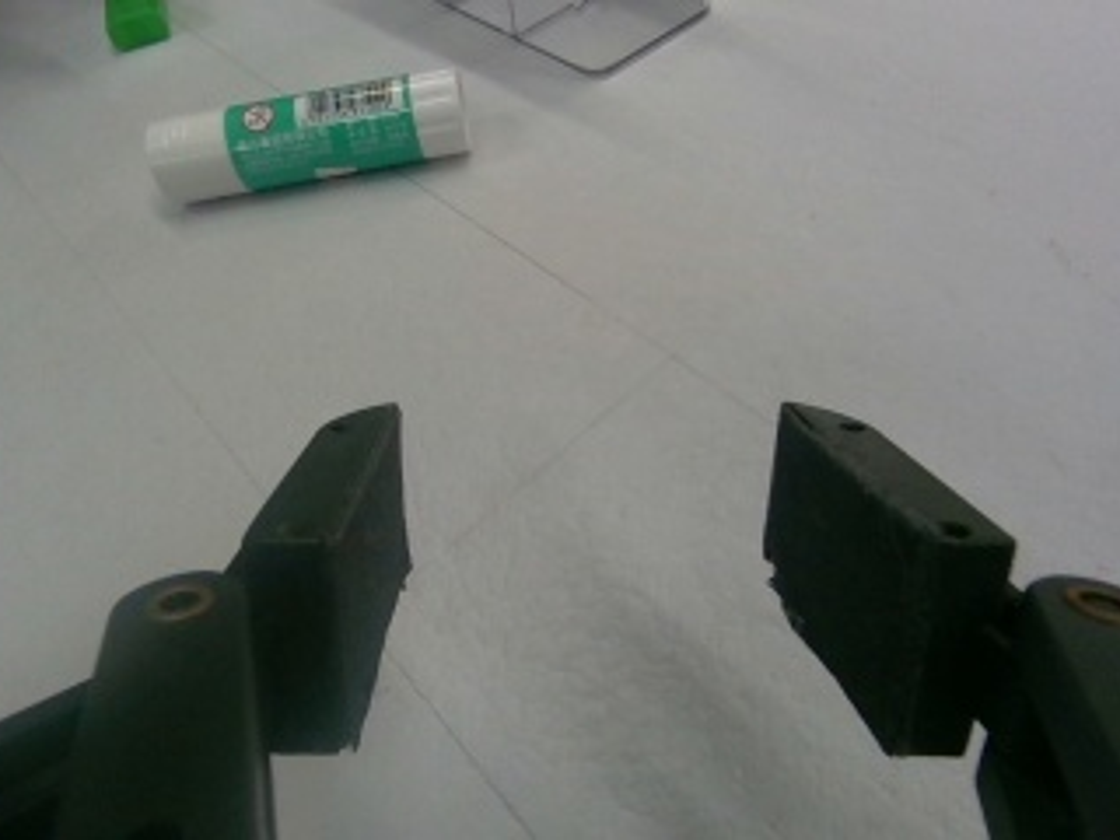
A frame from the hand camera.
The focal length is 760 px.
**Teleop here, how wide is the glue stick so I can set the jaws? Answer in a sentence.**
To fit around the glue stick, the fingers should spread 2.3 cm.

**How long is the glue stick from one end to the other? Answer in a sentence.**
The span of the glue stick along its longest direction is 9.4 cm.

